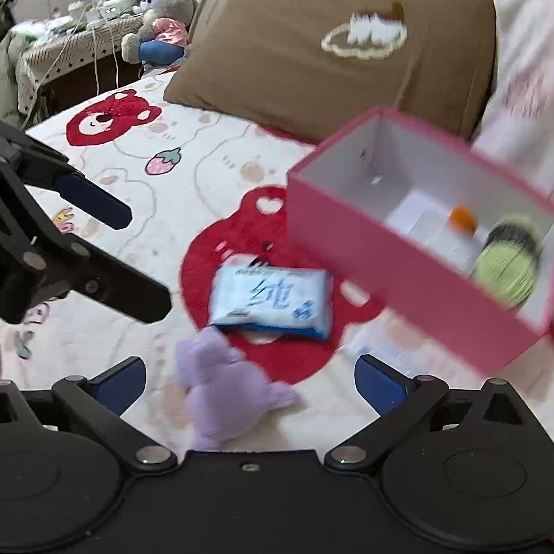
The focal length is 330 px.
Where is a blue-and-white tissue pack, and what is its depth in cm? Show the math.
Location: (289, 300)
Endpoints: (212, 293), (331, 305)
Size in pixels = √((331 − 212)² + (305 − 293)²) = 120 px
Actual size ≈ 12.4 cm
Depth = focal length × actual size / size in pixels = 330 × 12.4 / 120 = 34.1 cm
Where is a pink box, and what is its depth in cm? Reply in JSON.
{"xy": [390, 174], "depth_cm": 43.9}
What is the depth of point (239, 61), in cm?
52.5
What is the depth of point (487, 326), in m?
0.232
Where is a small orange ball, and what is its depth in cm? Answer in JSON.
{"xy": [462, 218], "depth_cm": 34.3}
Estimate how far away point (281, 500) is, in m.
0.047
